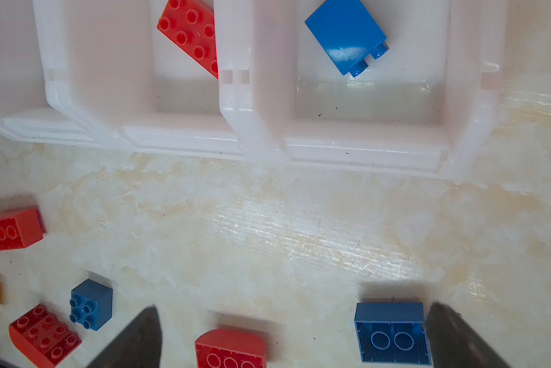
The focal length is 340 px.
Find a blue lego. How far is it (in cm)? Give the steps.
Location: (341, 24)
Edges: (324, 1), (365, 57)
Size in the image = sqrt((365 - 324)^2 + (57 - 1)^2) = 69 px
True size ≈ 3.9 cm
Depth = focal length * true size / size in the image = 340 * 3.9 / 69 = 19.2 cm
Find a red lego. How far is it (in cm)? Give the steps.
Location: (230, 352)
Edges: (196, 348), (266, 365)
Size in the image = sqrt((266 - 196)^2 + (365 - 348)^2) = 72 px
True size ≈ 6.2 cm
Depth = focal length * true size / size in the image = 340 * 6.2 / 72 = 29.3 cm
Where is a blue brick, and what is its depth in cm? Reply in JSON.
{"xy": [391, 337], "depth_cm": 23.9}
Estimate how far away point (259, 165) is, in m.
0.268
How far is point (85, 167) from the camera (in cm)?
32.0
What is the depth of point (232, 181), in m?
0.277
